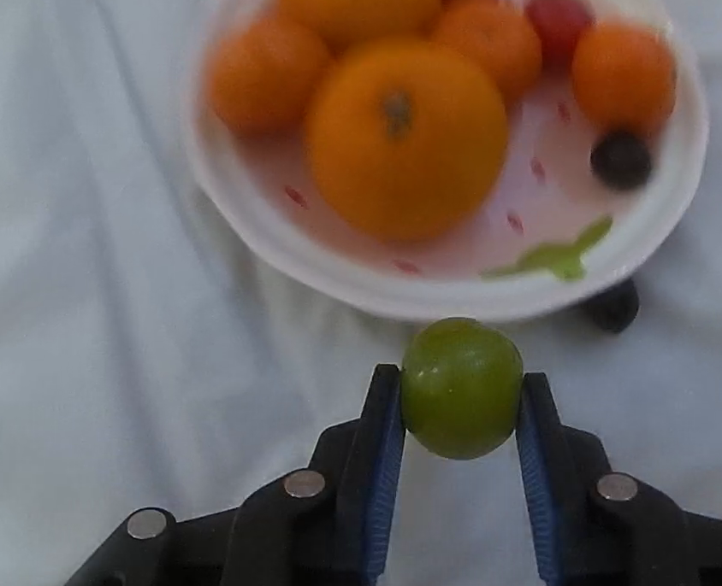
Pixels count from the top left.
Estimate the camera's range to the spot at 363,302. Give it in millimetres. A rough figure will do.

150 mm

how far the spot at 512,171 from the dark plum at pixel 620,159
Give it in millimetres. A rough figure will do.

41 mm

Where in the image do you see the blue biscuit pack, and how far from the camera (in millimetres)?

No blue biscuit pack in view, so I can't say.

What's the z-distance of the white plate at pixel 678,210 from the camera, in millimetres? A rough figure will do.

151 mm

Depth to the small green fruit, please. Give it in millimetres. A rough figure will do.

113 mm

